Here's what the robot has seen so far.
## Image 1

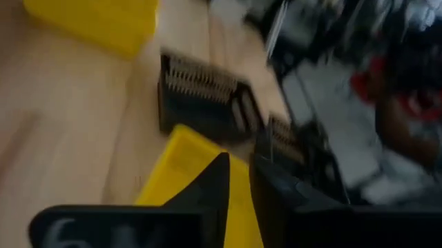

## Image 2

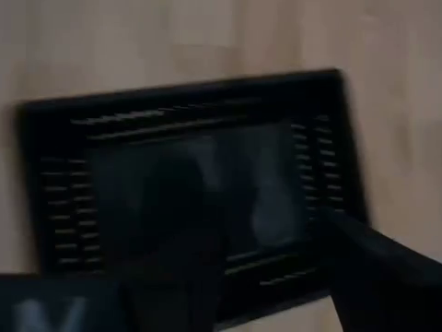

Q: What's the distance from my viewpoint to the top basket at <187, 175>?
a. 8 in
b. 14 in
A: a
